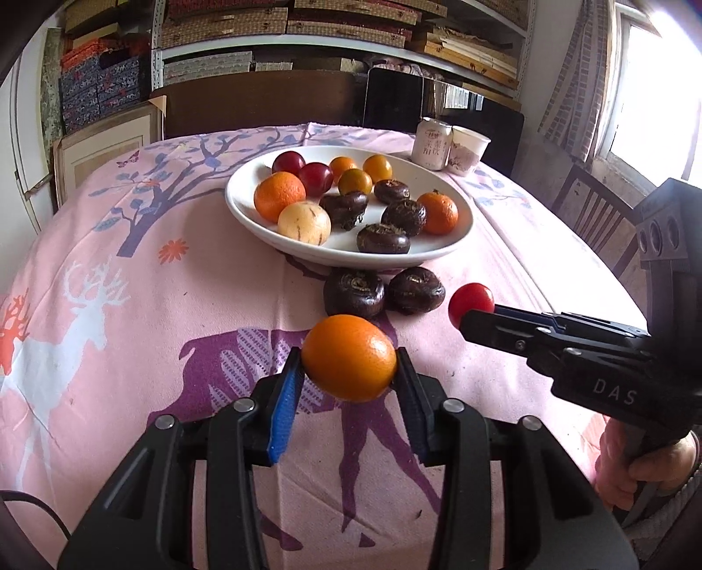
Operator: Would the spot at pixel (265, 303) be more than 300mm from the camera in this shot?
Robot: no
Operator: Is the spot at pixel (355, 367) less than 60mm out from the lens?
Robot: no
Operator: Is the spot at pixel (279, 477) further back in the scene than the spot at pixel (320, 129)?
Robot: no
